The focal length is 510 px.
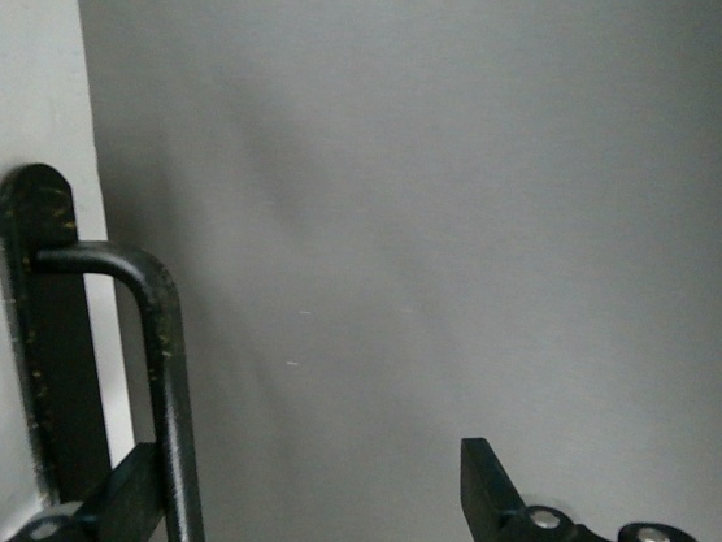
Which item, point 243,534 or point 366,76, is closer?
point 366,76

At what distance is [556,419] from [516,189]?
142 mm

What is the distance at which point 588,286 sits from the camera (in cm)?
28.9

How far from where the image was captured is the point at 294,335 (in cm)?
29.5

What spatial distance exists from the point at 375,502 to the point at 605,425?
0.150 meters

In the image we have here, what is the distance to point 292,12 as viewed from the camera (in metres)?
0.258

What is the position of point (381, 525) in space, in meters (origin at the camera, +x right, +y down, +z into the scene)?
(0.013, 0.165, 0.321)

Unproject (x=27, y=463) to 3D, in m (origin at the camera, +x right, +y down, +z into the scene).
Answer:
(-0.089, 0.052, 0.130)

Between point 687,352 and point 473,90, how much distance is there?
0.198 metres

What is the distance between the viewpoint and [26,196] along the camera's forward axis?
130 mm

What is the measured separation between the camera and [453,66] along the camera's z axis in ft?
0.867

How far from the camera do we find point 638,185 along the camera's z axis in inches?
10.91

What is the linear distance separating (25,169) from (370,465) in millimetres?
254

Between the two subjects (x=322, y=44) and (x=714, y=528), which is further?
(x=714, y=528)

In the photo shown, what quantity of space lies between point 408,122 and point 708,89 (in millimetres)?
157

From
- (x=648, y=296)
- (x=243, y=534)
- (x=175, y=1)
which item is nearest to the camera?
(x=175, y=1)

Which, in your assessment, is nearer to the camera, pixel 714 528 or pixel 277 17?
pixel 277 17

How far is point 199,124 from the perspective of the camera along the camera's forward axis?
269 mm

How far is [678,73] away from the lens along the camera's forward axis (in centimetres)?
26.5

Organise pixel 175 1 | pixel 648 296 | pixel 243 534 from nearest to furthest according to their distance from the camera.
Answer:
pixel 175 1 < pixel 648 296 < pixel 243 534

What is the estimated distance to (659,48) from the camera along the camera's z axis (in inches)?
10.34

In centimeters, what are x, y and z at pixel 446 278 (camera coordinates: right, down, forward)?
(4.8, 0.5, 28.8)

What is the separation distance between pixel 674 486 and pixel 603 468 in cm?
4.8
